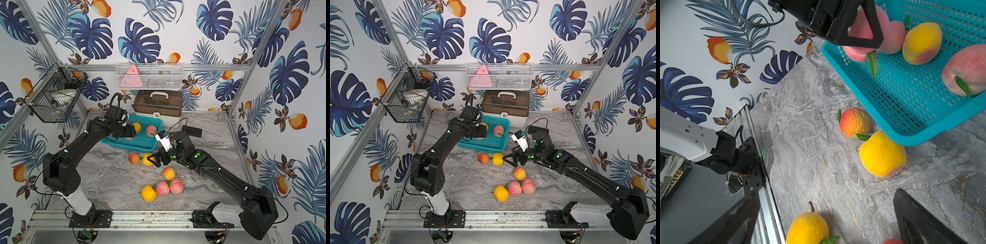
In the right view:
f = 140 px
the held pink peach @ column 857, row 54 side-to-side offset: right: 4.6 cm
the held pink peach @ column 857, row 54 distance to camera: 22.0 cm
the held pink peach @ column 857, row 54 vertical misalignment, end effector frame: up: 7.7 cm
